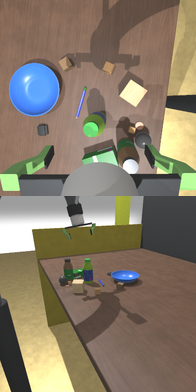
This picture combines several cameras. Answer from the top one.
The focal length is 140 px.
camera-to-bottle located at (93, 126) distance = 28 cm.
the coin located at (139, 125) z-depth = 39 cm.
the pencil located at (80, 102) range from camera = 40 cm.
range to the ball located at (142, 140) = 35 cm.
